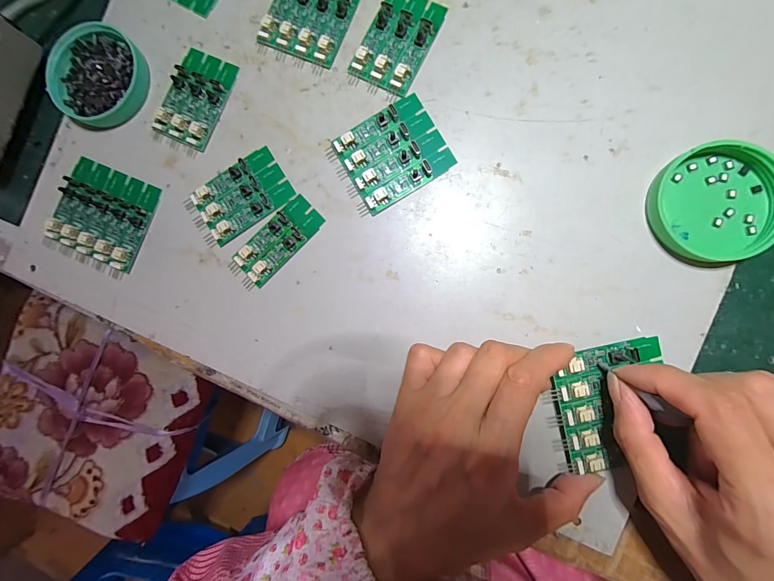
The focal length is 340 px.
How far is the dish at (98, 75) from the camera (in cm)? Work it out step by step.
Endpoints: (97, 21), (97, 130)
True size ≈ 7.5 cm
Size in the image = 130 - 21 = 109 px
Depth = focal length × true size / size in the image = 340 × 7.5 / 109 = 23.4 cm
